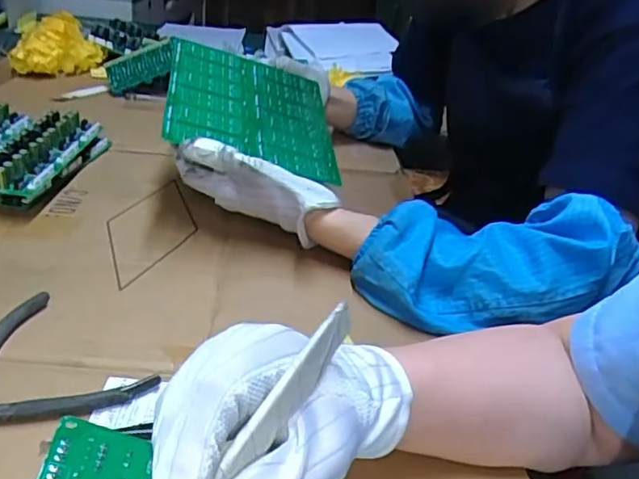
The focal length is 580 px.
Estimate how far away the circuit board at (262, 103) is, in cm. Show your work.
Edge pixels: (167, 91), (331, 134)
Physical size ≈ 17.8 cm
Apparent size = sqrt((331 - 167)^2 + (134 - 91)^2) = 170 px
Distance from the camera = focal length * physical size / apparent size = 580 * 17.8 / 170 = 60.7 cm
